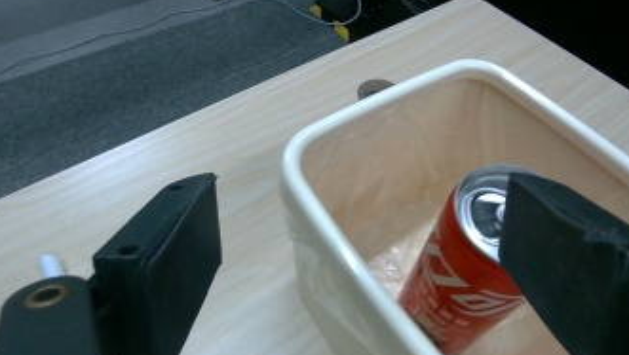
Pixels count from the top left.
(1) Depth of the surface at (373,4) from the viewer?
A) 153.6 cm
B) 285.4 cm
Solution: A) 153.6 cm
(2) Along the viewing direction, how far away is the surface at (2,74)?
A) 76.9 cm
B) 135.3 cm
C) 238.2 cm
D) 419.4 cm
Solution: B) 135.3 cm
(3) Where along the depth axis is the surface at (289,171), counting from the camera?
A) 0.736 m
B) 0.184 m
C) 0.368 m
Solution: B) 0.184 m
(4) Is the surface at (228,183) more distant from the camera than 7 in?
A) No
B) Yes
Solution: B) Yes
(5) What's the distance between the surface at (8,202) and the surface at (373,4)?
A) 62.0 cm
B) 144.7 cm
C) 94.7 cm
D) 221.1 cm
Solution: B) 144.7 cm
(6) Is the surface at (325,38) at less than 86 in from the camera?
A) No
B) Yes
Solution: B) Yes
